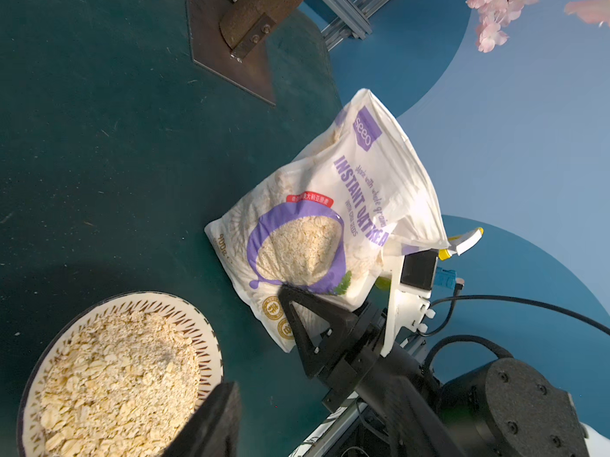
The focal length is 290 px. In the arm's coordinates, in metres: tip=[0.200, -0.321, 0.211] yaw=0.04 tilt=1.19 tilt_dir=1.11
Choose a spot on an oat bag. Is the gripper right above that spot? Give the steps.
Oat bag: pixel (347, 205)
Where the gripper would land: (122, 383)
Gap right in the image ≈ 0.090 m
Gap up in the image ≈ 0.116 m
Image right, in the arm's axes = (cos(yaw), sin(yaw)) = (cos(0.04), sin(0.04)) = (0.999, 0.040)
Image up, in the arm's axes = (-sin(yaw), cos(yaw)) = (-0.040, 0.999)
Move = gap right × image right + gap up × image up = 0.090 × (0.999, 0.040) + 0.116 × (-0.040, 0.999) = (0.085, 0.119) m
New position = tip + move = (0.200, -0.321) + (0.085, 0.119) = (0.285, -0.202) m
Distance to move = √(0.085² + 0.119²) = 0.146 m
Lined up (within 0.02 m)? 0.146 ≥ 0.02, so no
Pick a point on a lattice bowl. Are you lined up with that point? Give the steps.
Lattice bowl: pixel (166, 305)
Where the gripper would land: (122, 383)
Gap right in the image ≈ 0.016 m
Gap up in the image ≈ 0.046 m
Image right, in the arm's axes = (cos(yaw), sin(yaw)) = (cos(0.04), sin(0.04)) = (0.999, 0.040)
Image up, in the arm's axes = (-sin(yaw), cos(yaw)) = (-0.040, 0.999)
Move = gap right × image right + gap up × image up = 0.016 × (0.999, 0.040) + 0.046 × (-0.040, 0.999) = (0.014, 0.047) m
New position = tip + move = (0.200, -0.321) + (0.014, 0.047) = (0.214, -0.274) m
Distance to move = √(0.014² + 0.047²) = 0.049 m
Lined up (within 0.02 m)? 0.049 ≥ 0.02, so no
